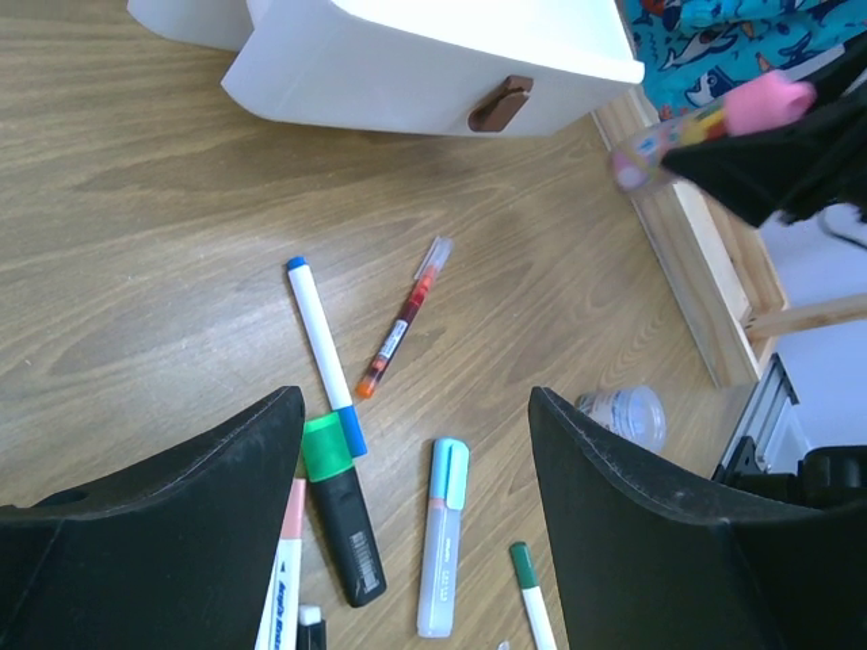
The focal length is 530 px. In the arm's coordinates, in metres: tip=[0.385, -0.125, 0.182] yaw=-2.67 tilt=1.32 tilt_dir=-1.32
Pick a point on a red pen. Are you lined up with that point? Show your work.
Red pen: pixel (440, 249)
Going straight down, the gripper lands at: (219, 457)
Gap right in the picture ≈ 0.137 m
Gap up in the picture ≈ 0.163 m
Picture right, in the arm's axes = (cos(yaw), sin(yaw)) = (cos(-2.67), sin(-2.67)) = (-0.891, -0.454)
Picture up, in the arm's axes = (-sin(yaw), cos(yaw)) = (0.454, -0.891)
Move = gap right × picture right + gap up × picture up = 0.137 × (-0.891, -0.454) + 0.163 × (0.454, -0.891) = (-0.048, -0.207) m
New position = tip + move = (0.385, -0.125) + (-0.048, -0.207) = (0.337, -0.332) m
Length of the move = √((-0.048)² + (-0.207)²) = 0.212 m
Lined up (within 0.02 m)? 0.212 ≥ 0.02, so no
